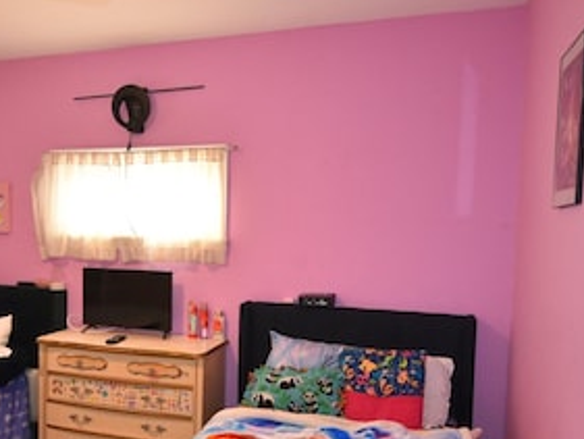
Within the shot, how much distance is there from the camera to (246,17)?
3.01 meters

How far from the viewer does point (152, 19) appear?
117 inches

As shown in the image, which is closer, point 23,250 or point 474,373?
point 474,373

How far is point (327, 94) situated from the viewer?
3172mm

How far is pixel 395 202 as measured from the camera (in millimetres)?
3082

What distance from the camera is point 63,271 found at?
3.48 meters

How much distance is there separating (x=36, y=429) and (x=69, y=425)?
481mm

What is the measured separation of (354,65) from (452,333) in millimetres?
1473

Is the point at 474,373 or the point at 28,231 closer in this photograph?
the point at 474,373

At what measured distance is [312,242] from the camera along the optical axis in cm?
317

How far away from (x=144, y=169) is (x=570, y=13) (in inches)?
86.9

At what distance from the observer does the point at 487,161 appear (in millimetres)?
2999

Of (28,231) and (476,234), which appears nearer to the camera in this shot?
(476,234)

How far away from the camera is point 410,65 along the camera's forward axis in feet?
10.1

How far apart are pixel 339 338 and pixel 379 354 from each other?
0.31 metres

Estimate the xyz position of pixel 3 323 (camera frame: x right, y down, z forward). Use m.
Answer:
(-1.74, 0.62, 3.10)

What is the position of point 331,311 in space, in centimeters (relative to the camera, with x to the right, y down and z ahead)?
(19, 50, 303)

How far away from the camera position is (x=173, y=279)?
10.8 feet

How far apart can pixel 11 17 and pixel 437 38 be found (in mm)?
2177

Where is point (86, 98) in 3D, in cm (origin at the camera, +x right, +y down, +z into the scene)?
(-131, -75, 346)

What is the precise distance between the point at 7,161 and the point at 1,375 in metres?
1.45
